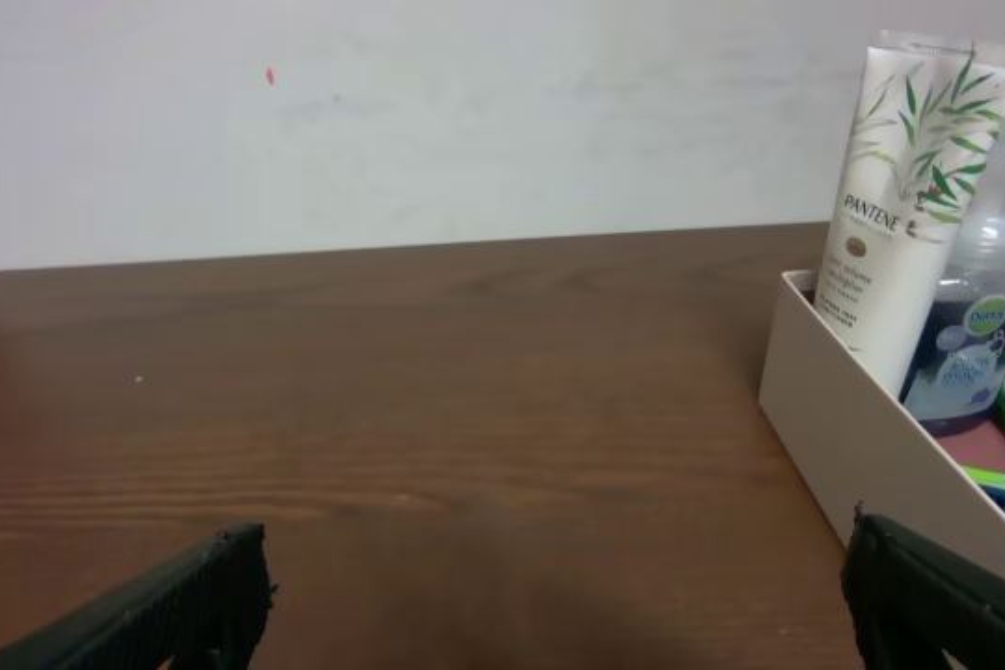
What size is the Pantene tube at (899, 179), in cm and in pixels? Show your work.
Actual size ~ 12.9 cm
Edges: (838, 336), (954, 40)
Apparent size = sqrt((954 - 838)**2 + (336 - 40)**2) = 318 px
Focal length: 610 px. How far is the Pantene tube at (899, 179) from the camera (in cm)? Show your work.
Depth = focal length * actual size / apparent size = 610 * 12.9 / 318 = 24.7 cm
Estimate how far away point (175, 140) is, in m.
0.541
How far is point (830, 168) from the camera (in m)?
0.590
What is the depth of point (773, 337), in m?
0.348
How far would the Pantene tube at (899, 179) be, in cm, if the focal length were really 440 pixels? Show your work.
Depth = focal length * actual size / apparent size = 440 * 12.9 / 318 = 17.8 cm
